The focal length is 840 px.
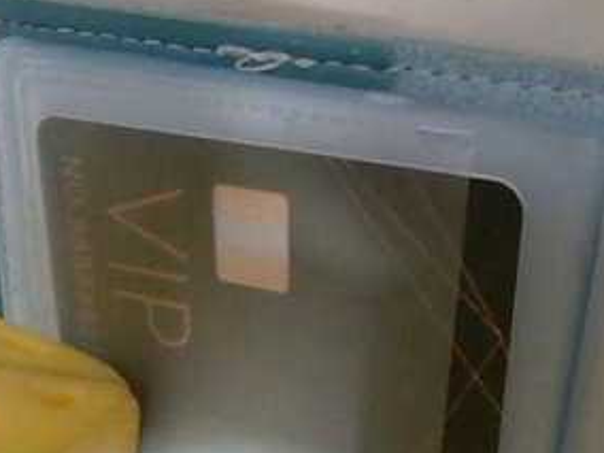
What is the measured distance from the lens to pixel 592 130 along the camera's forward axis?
0.074 metres

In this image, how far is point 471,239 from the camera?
0.255 ft

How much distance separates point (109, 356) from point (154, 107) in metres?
0.032

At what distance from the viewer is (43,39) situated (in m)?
0.097

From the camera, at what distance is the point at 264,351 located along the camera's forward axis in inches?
3.59

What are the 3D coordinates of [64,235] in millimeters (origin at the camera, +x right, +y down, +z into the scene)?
(-27, 1, 99)

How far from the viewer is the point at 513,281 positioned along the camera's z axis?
0.255 ft

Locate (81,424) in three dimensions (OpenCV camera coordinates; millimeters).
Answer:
(-21, 19, 84)

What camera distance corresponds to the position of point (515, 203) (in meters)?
0.075

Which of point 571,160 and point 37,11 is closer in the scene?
point 571,160

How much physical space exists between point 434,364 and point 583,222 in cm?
2.1

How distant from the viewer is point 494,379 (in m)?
0.081

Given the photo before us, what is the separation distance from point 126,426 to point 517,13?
6.1 cm

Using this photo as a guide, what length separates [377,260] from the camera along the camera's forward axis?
0.269 feet

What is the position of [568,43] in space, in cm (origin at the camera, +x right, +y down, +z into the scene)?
(2.5, -1.7, 7.8)

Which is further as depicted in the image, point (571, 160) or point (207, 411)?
point (207, 411)

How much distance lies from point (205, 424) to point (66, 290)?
0.023 metres

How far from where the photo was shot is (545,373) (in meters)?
0.079
